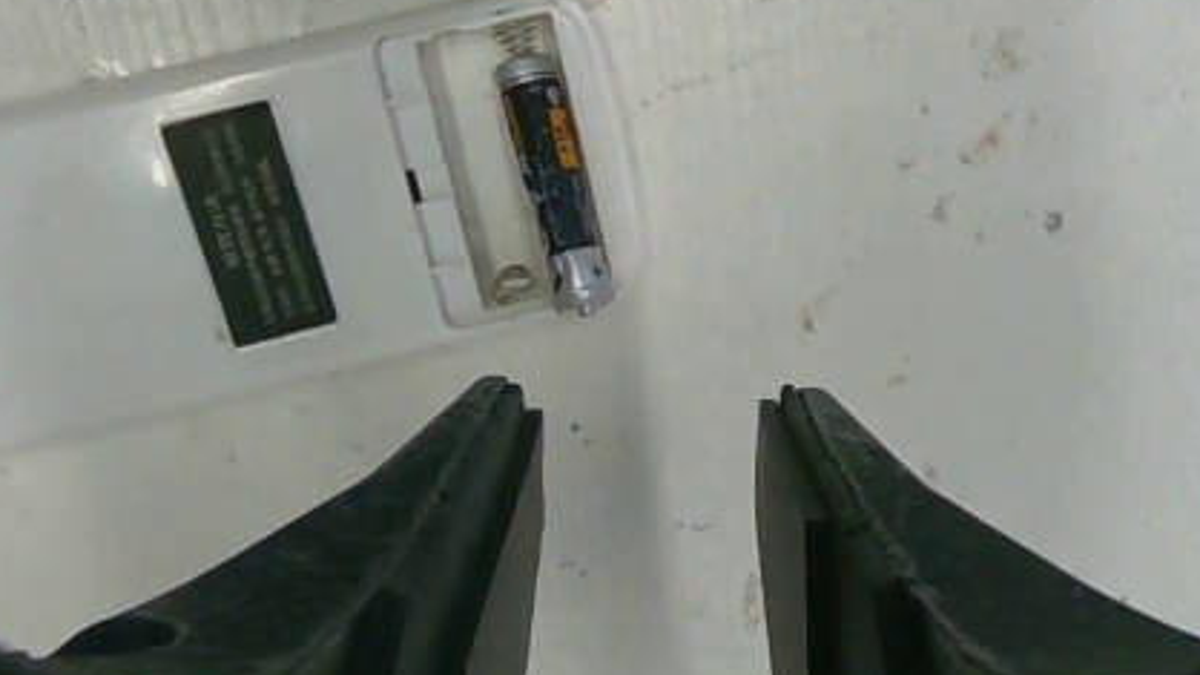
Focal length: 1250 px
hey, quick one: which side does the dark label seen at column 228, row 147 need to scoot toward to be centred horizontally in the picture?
right
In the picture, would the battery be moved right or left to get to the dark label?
left
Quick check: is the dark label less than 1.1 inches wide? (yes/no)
Yes
